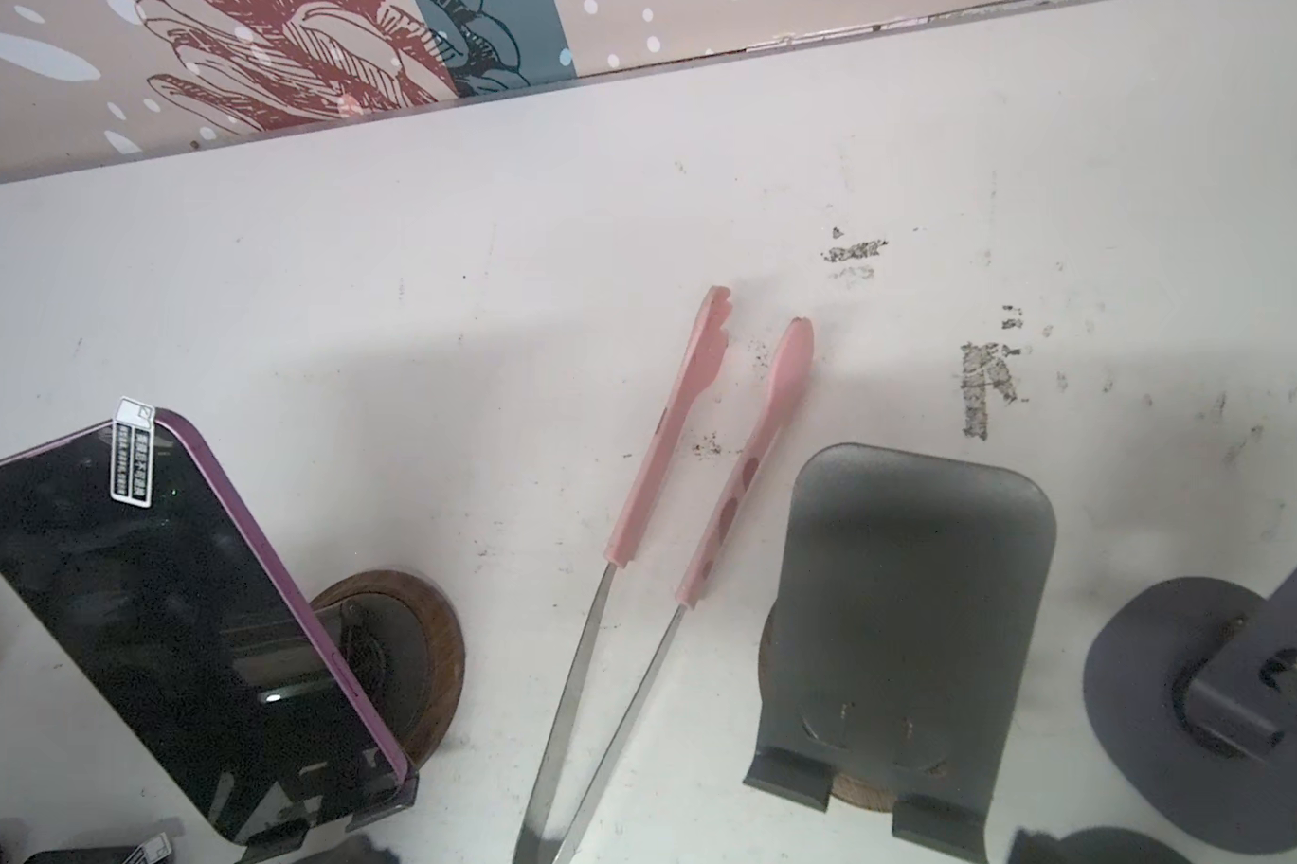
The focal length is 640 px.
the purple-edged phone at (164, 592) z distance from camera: 197 millimetres
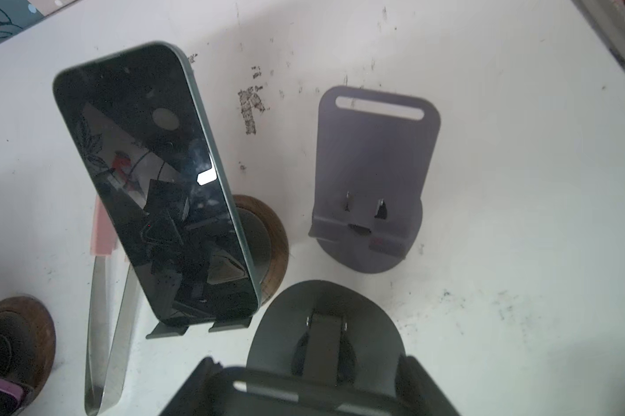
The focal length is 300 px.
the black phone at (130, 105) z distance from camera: 145 millimetres
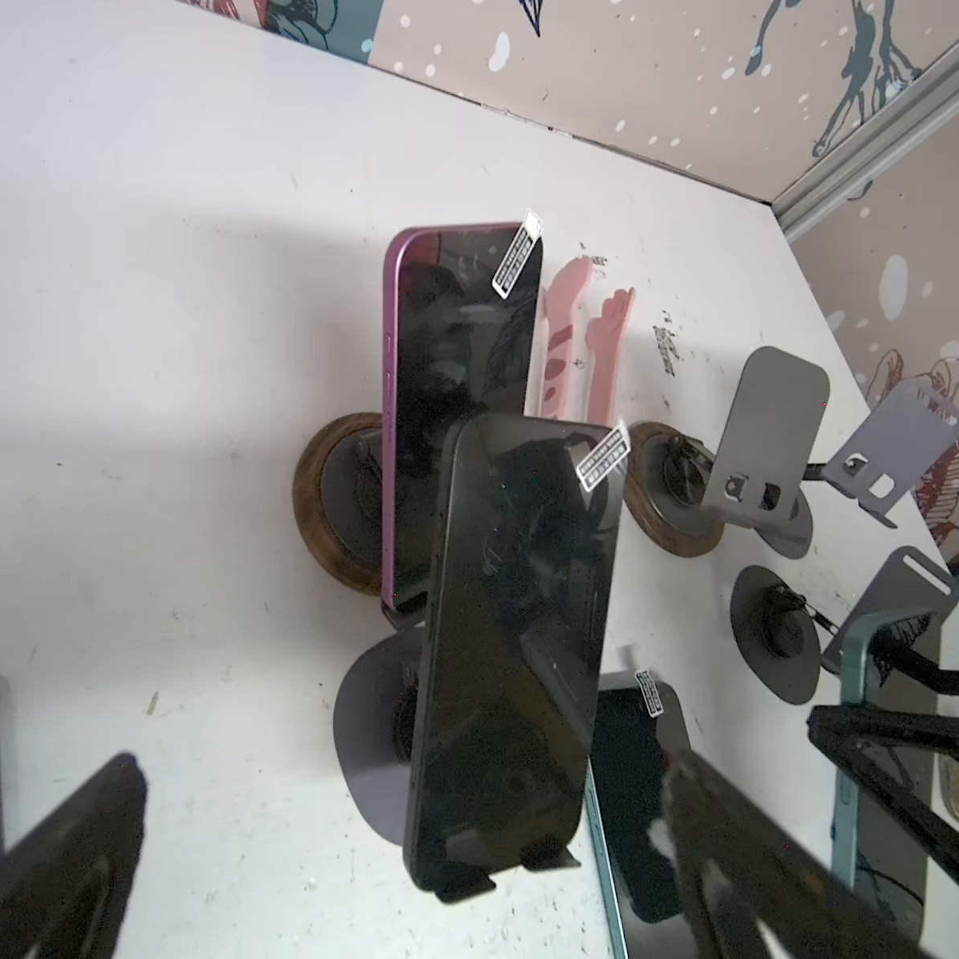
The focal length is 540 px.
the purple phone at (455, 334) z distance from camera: 193 millimetres
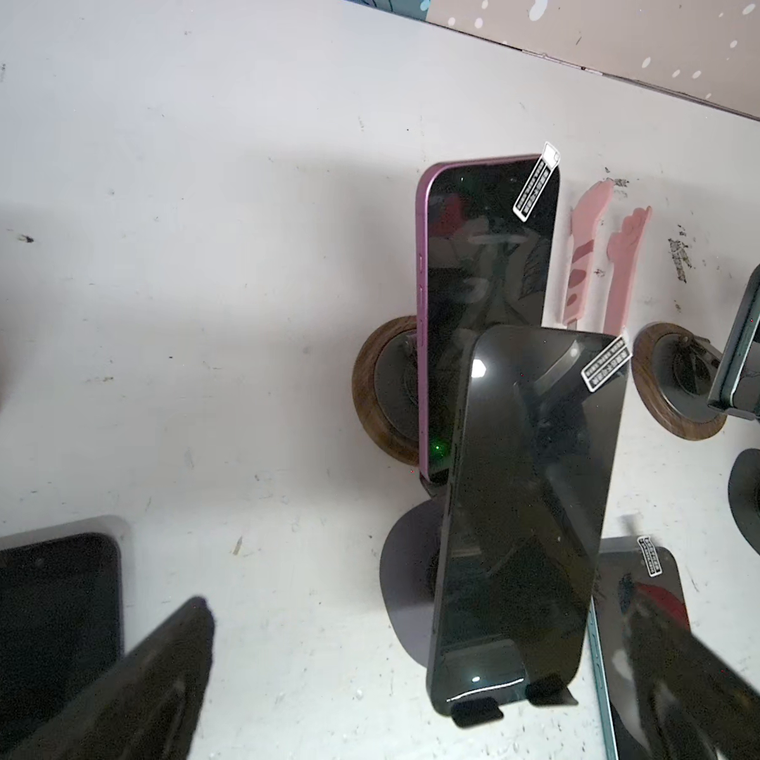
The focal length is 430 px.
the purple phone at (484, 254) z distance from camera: 181 millimetres
